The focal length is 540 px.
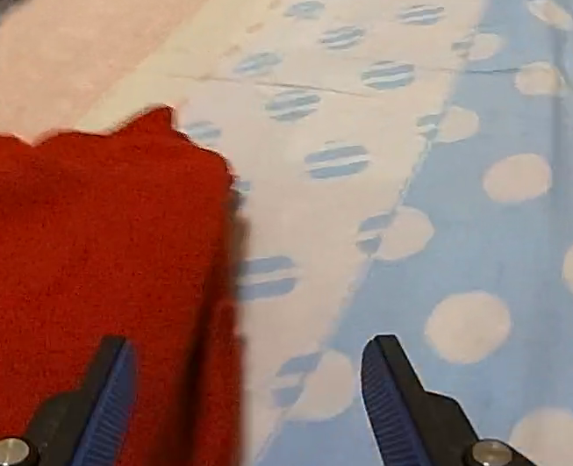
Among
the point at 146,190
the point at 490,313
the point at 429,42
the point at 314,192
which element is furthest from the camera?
the point at 429,42

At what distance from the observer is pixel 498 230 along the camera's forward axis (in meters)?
0.21

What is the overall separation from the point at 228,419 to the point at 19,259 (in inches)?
4.14

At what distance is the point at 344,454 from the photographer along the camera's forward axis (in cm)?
17.0

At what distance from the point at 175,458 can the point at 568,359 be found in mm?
135

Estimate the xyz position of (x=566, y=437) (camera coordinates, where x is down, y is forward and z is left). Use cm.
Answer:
(6.7, 15.0, -9.2)

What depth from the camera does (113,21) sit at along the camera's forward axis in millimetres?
434

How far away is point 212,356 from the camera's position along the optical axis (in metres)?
0.18

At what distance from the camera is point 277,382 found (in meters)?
0.19

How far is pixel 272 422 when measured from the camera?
0.18 m

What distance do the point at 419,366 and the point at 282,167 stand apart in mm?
124

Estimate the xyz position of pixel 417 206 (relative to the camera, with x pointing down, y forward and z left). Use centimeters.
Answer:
(-1.1, 22.9, -5.7)

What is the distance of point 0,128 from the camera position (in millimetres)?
367

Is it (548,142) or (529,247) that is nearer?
(529,247)

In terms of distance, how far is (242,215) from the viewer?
0.822 feet

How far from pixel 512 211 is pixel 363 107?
0.338 feet

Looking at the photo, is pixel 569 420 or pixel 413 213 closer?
pixel 569 420

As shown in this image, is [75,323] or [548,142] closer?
[75,323]

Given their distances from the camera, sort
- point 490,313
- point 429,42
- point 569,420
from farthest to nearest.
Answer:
point 429,42 > point 490,313 > point 569,420

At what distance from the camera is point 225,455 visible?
0.557 feet

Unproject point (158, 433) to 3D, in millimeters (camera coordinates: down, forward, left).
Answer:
(59, 147, 37)

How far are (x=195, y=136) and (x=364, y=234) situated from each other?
0.403ft

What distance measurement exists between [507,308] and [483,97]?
0.404 feet
